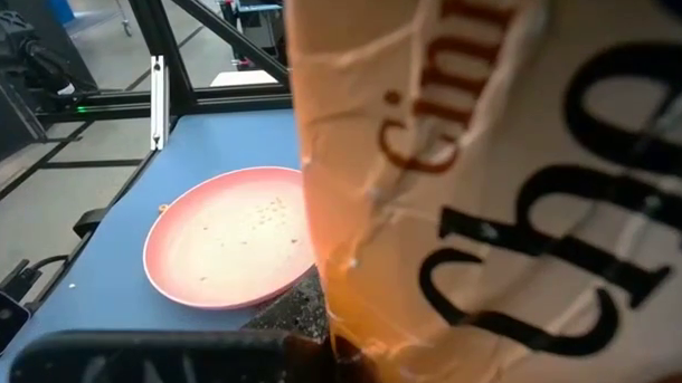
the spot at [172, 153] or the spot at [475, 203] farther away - the spot at [172, 153]
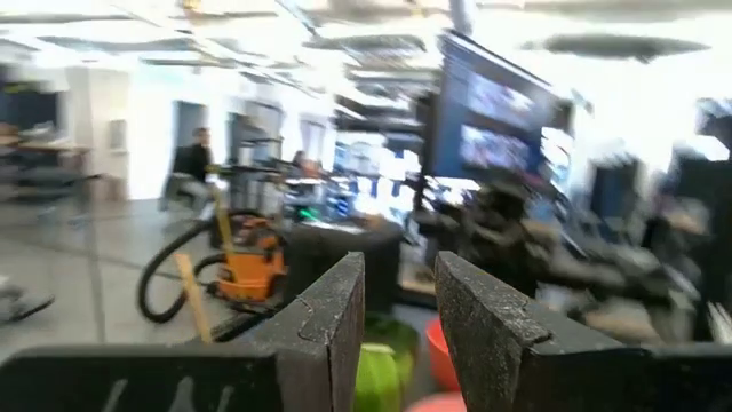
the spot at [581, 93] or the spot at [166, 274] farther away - the spot at [581, 93]
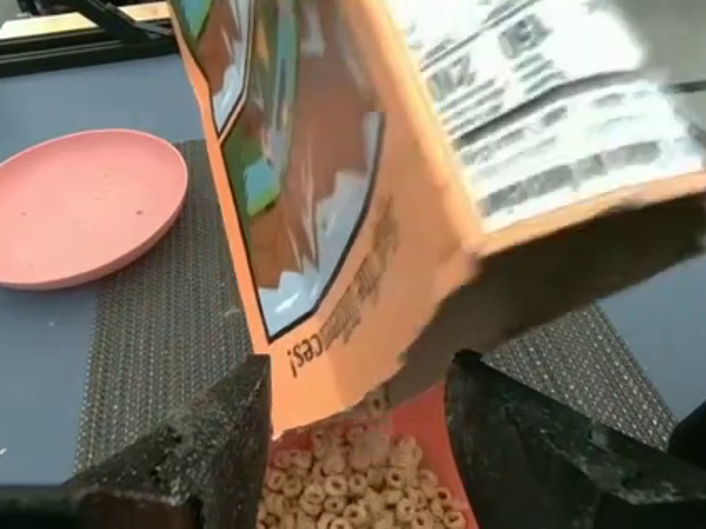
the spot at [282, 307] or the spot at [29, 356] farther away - the spot at [29, 356]
